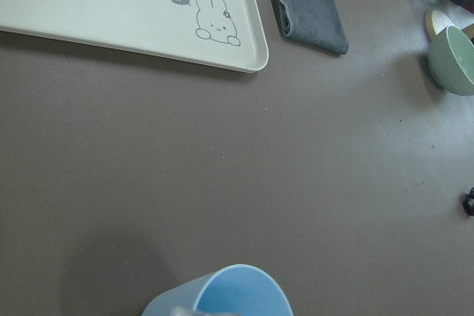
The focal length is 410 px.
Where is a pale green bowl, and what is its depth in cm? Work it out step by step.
Position in the image: (456, 66)
Endpoints: (437, 34), (472, 94)
Span in pixels = sqrt((472 - 437)**2 + (94 - 34)**2) = 69 px
True span ~ 11.9 cm
Depth = focal length * true span / span in pixels = 410 * 11.9 / 69 = 70.7 cm
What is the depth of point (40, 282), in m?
0.25
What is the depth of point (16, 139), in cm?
27.3
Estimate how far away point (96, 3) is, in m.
0.35
